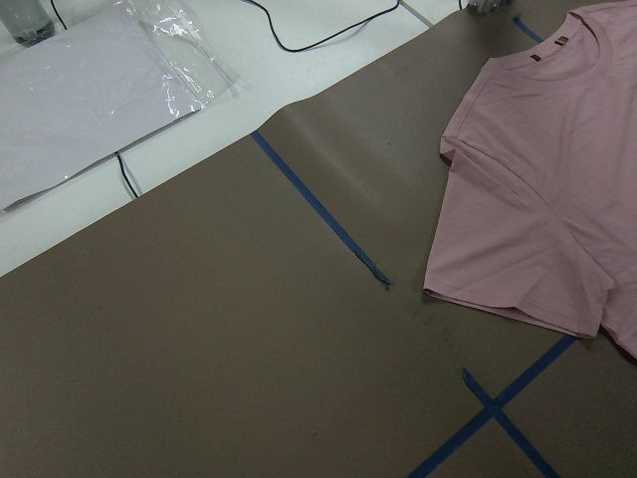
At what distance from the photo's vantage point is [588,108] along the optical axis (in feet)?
1.883

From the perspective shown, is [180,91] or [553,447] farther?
[180,91]

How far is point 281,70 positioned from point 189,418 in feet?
1.832

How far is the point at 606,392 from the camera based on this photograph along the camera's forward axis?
42.7cm

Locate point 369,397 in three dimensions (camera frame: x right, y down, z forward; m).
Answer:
(0.047, 0.145, 0.431)

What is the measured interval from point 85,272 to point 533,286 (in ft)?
1.539

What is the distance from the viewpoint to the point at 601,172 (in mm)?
531

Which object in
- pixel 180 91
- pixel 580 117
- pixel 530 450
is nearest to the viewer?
pixel 530 450

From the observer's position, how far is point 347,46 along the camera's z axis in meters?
0.782

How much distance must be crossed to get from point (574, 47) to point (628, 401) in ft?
1.499

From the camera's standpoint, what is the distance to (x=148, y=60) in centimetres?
76.7

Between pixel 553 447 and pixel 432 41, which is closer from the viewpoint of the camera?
pixel 553 447

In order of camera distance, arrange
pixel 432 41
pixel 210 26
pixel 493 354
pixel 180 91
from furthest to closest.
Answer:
pixel 210 26 → pixel 180 91 → pixel 432 41 → pixel 493 354

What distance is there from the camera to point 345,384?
436mm

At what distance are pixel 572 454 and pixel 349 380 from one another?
20.4 cm

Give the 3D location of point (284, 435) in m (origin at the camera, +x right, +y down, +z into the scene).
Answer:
(-0.031, 0.175, 0.418)

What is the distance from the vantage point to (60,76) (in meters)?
0.751

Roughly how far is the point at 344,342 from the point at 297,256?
0.105m

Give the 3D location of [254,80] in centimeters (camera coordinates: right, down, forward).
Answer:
(-10.5, -26.2, 75.0)

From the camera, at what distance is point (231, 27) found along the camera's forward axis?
0.805 m

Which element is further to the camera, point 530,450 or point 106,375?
point 106,375

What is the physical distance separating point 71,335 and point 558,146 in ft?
1.898

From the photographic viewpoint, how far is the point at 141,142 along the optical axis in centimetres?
69.6
